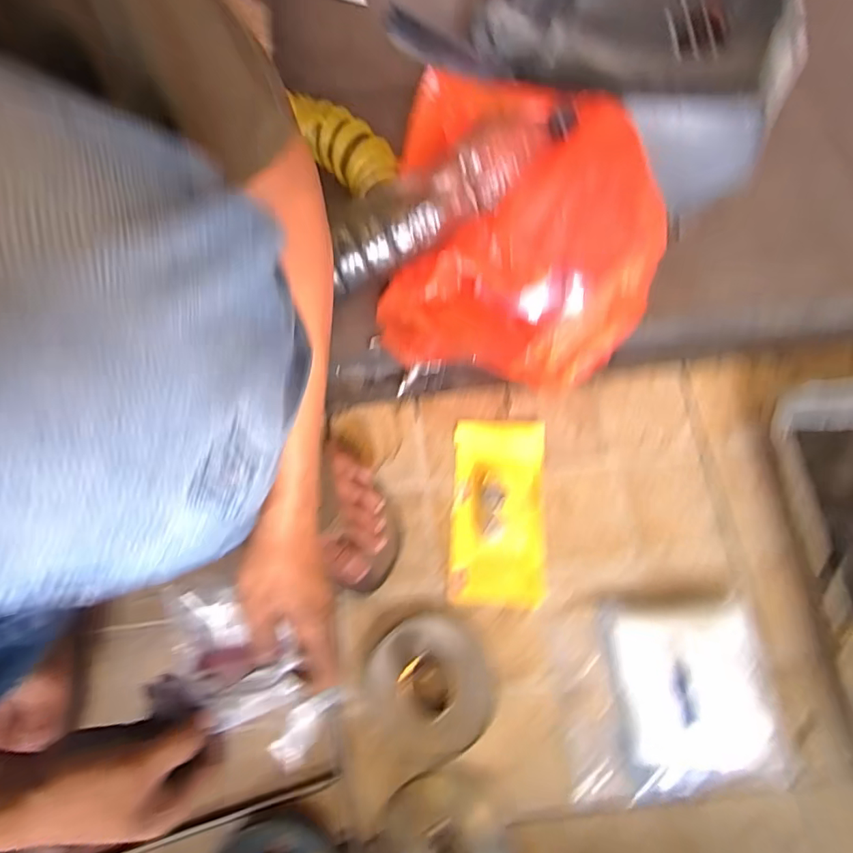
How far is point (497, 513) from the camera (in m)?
0.502
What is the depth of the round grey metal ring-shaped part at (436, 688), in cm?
44.8
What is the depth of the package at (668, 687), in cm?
44.5
